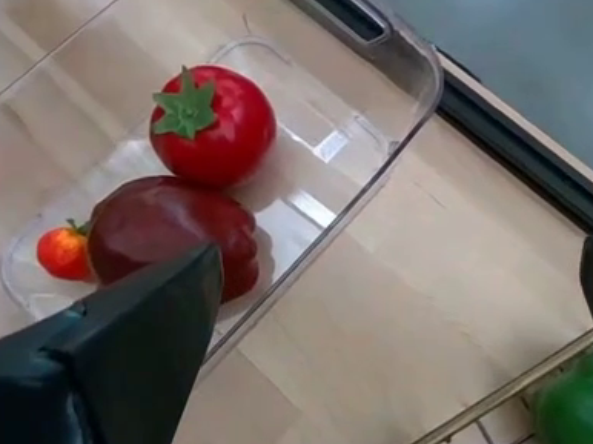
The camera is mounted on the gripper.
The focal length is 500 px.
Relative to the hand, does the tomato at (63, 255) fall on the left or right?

Should be left.

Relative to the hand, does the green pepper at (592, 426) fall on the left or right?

Should be right.

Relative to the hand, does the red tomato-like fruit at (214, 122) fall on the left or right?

Should be left.

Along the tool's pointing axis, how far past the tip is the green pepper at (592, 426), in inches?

It's 3.0 inches.

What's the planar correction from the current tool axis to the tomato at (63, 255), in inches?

To center the tomato at (63, 255) on the tool axis, the gripper moves 6.7 inches left and 3.2 inches down.

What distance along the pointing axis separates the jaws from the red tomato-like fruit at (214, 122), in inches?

Approximately 6.2 inches.

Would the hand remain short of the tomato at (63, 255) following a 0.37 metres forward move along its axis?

nope

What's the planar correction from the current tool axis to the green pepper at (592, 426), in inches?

It's 4.0 inches right and 5.1 inches down in the gripper's frame.

